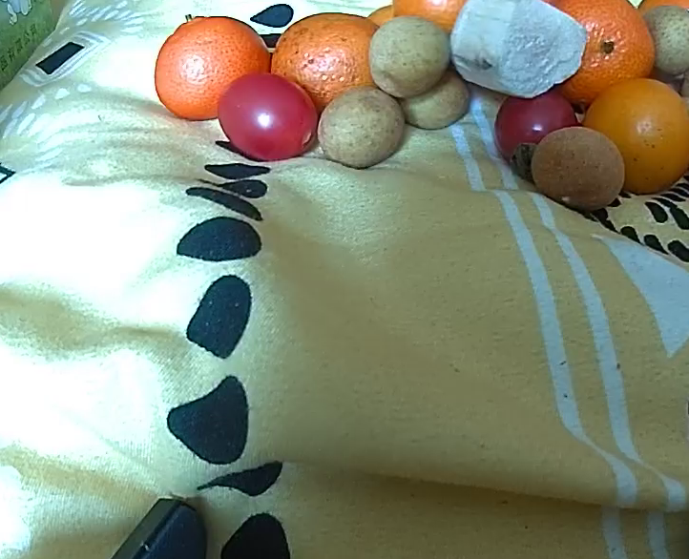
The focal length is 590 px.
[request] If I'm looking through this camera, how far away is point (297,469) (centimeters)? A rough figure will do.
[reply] 9 centimeters.
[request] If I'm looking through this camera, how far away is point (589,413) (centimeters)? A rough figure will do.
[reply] 10 centimeters.
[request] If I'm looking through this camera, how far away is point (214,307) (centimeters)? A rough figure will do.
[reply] 10 centimeters.
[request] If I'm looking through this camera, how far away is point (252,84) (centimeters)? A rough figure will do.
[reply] 16 centimeters.
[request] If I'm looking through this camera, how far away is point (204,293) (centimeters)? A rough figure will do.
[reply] 10 centimeters.
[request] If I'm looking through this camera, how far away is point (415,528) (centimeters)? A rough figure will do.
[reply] 8 centimeters.
